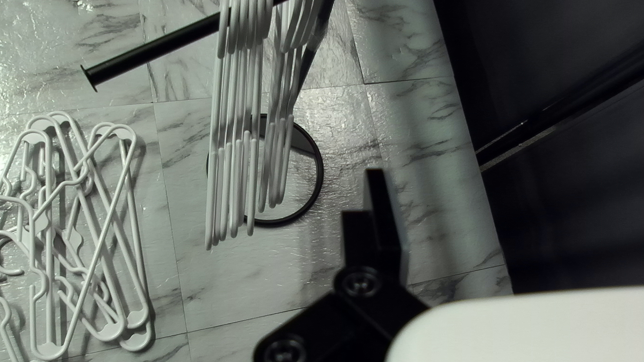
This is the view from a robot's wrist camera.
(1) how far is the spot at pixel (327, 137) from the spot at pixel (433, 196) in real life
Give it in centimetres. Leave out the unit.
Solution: 17.9
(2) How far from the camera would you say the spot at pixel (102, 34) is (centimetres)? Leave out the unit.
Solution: 68.6
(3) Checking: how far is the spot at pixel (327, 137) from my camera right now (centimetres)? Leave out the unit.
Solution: 72.3
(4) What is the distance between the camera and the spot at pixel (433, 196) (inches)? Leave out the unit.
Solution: 28.9
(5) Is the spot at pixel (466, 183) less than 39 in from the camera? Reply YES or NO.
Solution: YES
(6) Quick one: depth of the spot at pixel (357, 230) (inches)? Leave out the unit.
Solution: 5.0
